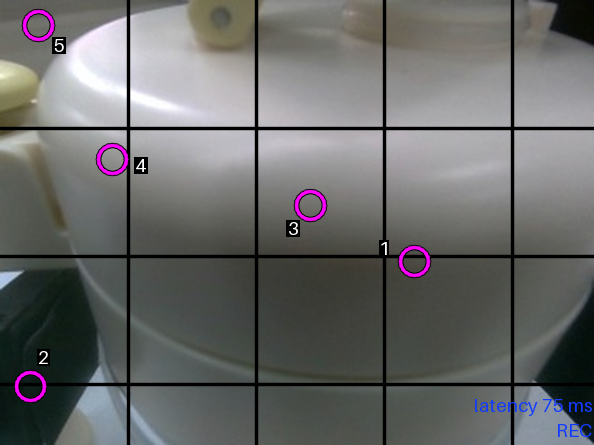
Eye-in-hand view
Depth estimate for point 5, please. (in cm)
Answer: 110.5 centimeters
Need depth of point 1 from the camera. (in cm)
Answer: 3.3 centimeters
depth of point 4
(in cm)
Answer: 3.3 centimeters
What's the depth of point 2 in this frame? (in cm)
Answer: 4.9 centimeters
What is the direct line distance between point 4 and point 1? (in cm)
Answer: 2.6 centimeters
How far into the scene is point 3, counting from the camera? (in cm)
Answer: 3.1 centimeters
